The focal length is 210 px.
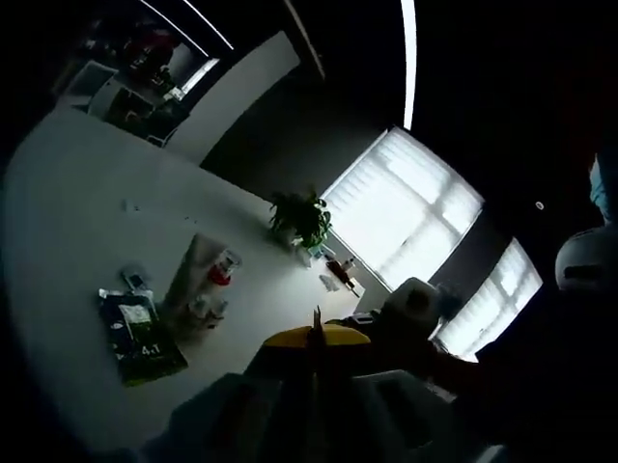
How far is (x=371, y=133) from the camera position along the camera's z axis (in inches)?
102.83

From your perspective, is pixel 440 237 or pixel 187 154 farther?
pixel 187 154

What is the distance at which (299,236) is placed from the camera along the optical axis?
1.175 m

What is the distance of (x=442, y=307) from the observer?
197 mm

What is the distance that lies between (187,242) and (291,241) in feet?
2.328

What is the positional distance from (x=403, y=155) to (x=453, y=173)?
29.83 inches

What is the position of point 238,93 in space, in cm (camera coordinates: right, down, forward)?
(-105.5, -196.3, 225.2)

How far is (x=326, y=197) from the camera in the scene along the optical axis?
2.746 m

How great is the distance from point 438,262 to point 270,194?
2486mm

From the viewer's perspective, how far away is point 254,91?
2.397m

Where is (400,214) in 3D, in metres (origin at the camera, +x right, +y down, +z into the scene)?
(1.107, -0.217, 2.407)

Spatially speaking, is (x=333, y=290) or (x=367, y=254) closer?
(x=333, y=290)

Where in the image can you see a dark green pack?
(138, 338)

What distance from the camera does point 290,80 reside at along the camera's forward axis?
319.7 cm

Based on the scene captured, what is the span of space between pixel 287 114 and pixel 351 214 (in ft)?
6.780

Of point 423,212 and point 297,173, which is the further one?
point 297,173

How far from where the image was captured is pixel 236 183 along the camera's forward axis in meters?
3.130

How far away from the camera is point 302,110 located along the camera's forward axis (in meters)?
2.984
